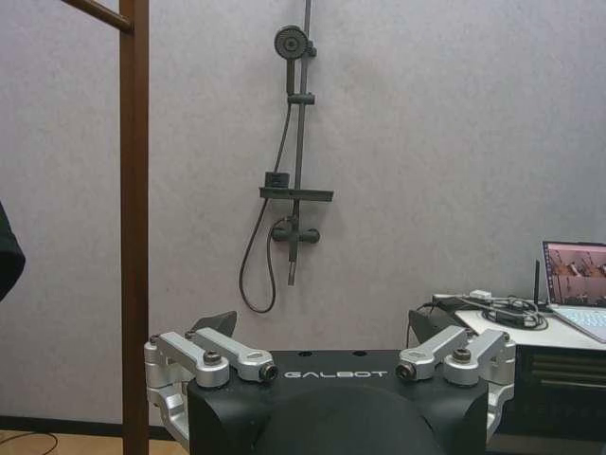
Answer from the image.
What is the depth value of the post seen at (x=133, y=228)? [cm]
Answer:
72.9 centimetres.
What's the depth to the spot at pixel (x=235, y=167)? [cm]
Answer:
151.7 centimetres.
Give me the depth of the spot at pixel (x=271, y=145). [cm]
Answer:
150.4 centimetres.
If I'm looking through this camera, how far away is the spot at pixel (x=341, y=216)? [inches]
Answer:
60.0 inches.
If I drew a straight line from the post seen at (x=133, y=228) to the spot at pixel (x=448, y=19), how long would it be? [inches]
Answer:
55.1 inches.
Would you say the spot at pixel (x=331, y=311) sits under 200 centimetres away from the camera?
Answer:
Yes.
